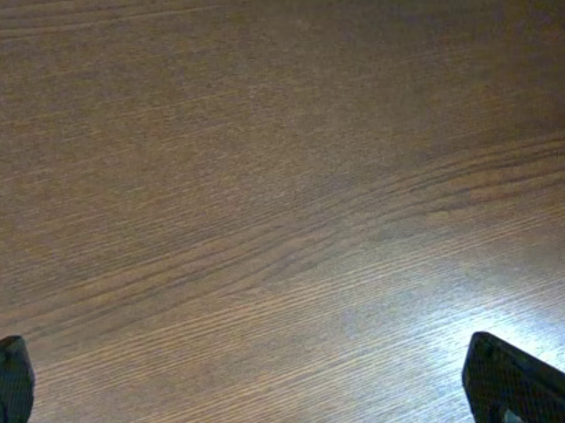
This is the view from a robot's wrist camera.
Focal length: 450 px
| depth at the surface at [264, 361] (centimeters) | 27 |
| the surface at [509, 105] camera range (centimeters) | 33 |
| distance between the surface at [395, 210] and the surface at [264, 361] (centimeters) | 13 |
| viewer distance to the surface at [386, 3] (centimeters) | 30 |
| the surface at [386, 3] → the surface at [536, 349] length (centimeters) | 26 |
